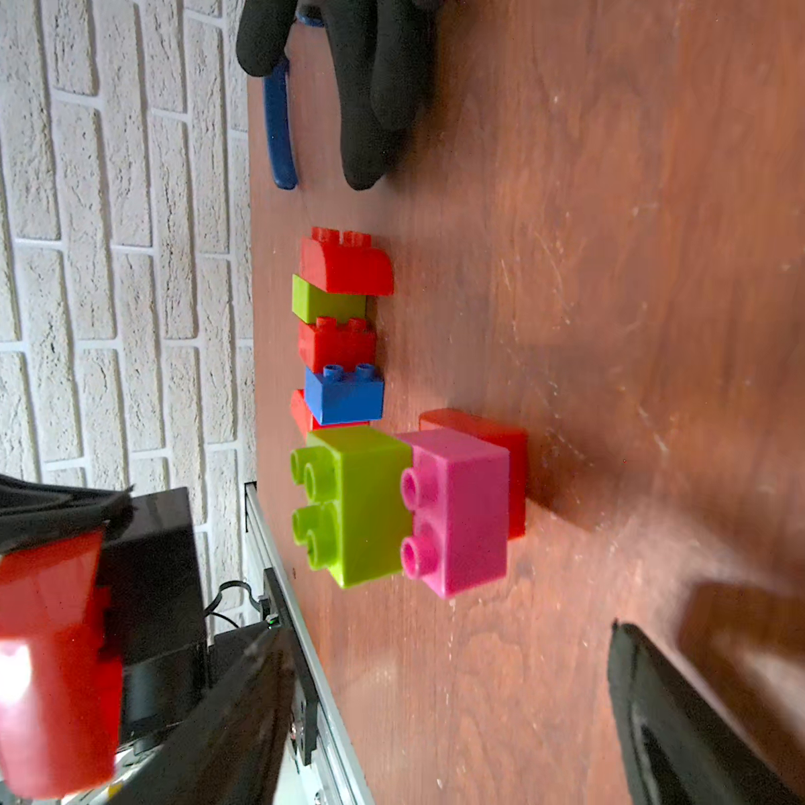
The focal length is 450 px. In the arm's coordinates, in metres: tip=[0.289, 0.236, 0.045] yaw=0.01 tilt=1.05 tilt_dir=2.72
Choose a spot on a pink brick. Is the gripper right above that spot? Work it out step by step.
Pink brick: pixel (460, 509)
Where the gripper would land: (582, 601)
Error right in the picture ≈ -0.010 m
Error up in the picture ≈ 0.025 m
Picture right, in the arm's axes = (cos(yaw), sin(yaw)) = (cos(0.01), sin(0.01)) = (1.000, 0.010)
Picture up, in the arm's axes = (-sin(yaw), cos(yaw)) = (-0.010, 1.000)
Move = error right × picture right + error up × picture up = -0.010 × (1.000, 0.010) + 0.025 × (-0.010, 1.000) = (-0.010, 0.025) m
Target = tip + move = (0.289, 0.236) + (-0.010, 0.025) = (0.279, 0.261) m
Distance to move = √((-0.010)² + 0.025²) = 0.027 m
Lined up (within 0.02 m)? 0.027 ≥ 0.02, so no
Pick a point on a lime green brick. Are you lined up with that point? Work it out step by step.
Lime green brick: pixel (355, 502)
Where the gripper would land: (582, 601)
Error right in the picture ≈ -0.027 m
Error up in the picture ≈ 0.025 m
Picture right, in the arm's axes = (cos(yaw), sin(yaw)) = (cos(0.01), sin(0.01)) = (1.000, 0.010)
Picture up, in the arm's axes = (-sin(yaw), cos(yaw)) = (-0.010, 1.000)
Move = error right × picture right + error up × picture up = -0.027 × (1.000, 0.010) + 0.025 × (-0.010, 1.000) = (-0.027, 0.025) m
Target = tip + move = (0.289, 0.236) + (-0.027, 0.025) = (0.262, 0.261) m
Distance to move = √((-0.027)² + 0.025²) = 0.037 m
Lined up (within 0.02 m)? 0.037 ≥ 0.02, so no
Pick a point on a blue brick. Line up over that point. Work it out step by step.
Blue brick: pixel (345, 396)
Where the gripper would land: (582, 601)
Error right in the picture ≈ -0.132 m
Error up in the picture ≈ 0.039 m
Picture right, in the arm's axes = (cos(yaw), sin(yaw)) = (cos(0.01), sin(0.01)) = (1.000, 0.010)
Picture up, in the arm's axes = (-sin(yaw), cos(yaw)) = (-0.010, 1.000)
Move = error right × picture right + error up × picture up = -0.132 × (1.000, 0.010) + 0.039 × (-0.010, 1.000) = (-0.132, 0.038) m
Target = tip + move = (0.289, 0.236) + (-0.132, 0.038) = (0.157, 0.274) m
Distance to move = √((-0.132)² + 0.038²) = 0.137 m
Lined up before moving (within 0.02 m)? 0.137 ≥ 0.02, so no
